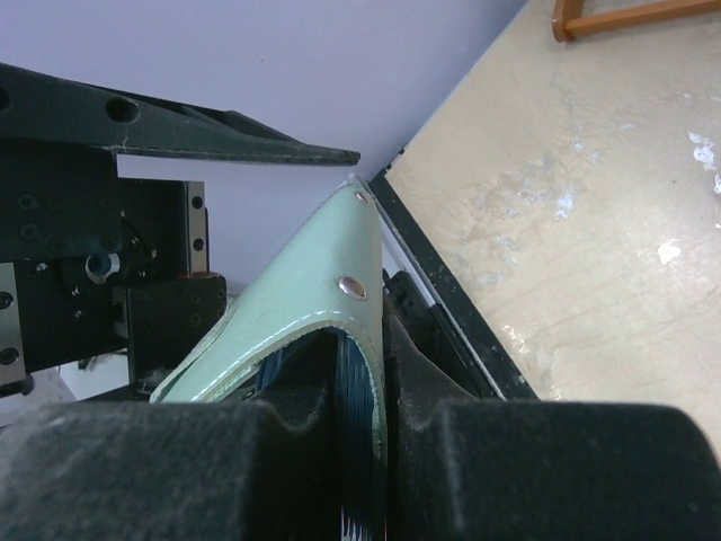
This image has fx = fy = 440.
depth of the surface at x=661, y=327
15.2 inches
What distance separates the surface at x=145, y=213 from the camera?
7.6 inches
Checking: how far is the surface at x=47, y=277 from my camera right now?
6.4 inches
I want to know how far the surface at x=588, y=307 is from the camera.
17.0 inches
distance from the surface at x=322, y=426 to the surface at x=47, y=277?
5.9 inches
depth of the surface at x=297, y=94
21.7 inches
